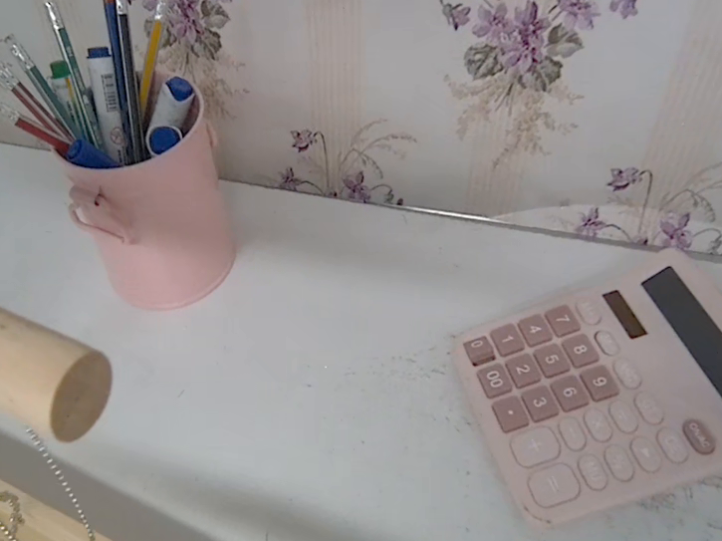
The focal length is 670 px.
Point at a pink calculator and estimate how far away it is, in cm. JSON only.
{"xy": [628, 391], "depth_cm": 36.3}
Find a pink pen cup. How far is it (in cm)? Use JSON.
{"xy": [150, 207], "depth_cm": 39.2}
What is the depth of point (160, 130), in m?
0.382
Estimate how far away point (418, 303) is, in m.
0.441
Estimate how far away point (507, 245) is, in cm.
46.6
